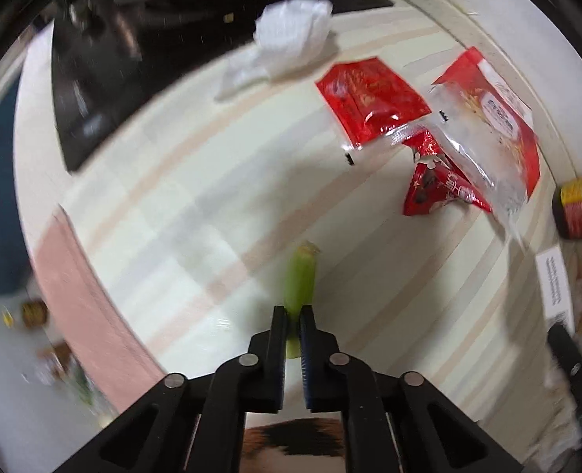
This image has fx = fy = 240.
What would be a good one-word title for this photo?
Reaching
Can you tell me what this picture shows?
A black gripper reaches toward a slim green piece on a pale striped surface, with red and clear wrappers lying further back.
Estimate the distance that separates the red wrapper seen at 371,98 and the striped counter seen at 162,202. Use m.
0.15
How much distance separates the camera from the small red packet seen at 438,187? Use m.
0.12
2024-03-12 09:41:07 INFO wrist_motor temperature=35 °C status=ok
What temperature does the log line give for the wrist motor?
35 °C
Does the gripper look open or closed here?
Nearly closed, with a narrow gap
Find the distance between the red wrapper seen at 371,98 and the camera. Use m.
0.13
